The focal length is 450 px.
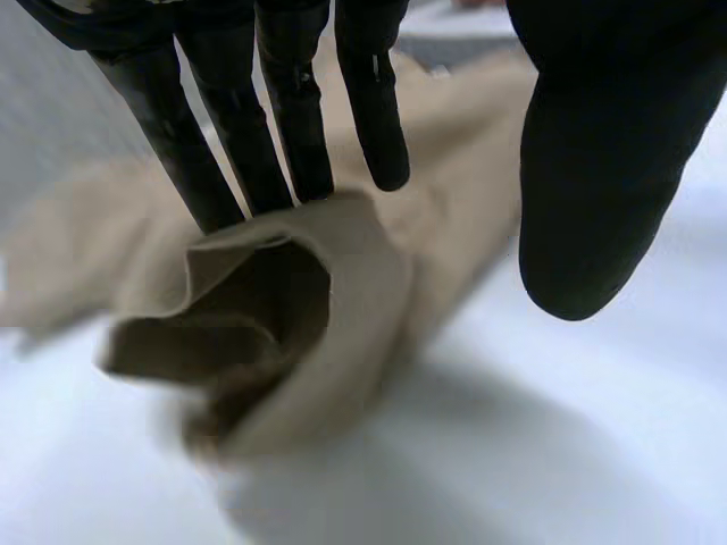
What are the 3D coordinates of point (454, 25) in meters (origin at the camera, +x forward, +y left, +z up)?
(0.643, -0.131, 0.365)

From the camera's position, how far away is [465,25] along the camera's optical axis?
24.31 inches

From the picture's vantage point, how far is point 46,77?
1.958ft

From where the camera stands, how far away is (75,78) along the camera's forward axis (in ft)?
2.03

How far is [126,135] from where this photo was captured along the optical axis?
0.68 meters

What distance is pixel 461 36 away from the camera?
584 mm

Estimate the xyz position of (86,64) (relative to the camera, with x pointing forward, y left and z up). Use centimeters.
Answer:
(62.3, 39.2, 30.0)

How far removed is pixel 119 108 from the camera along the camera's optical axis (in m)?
0.66

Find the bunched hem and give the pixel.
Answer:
[272,329]

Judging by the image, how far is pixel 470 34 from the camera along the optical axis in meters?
0.57

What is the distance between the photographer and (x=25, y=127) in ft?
1.95
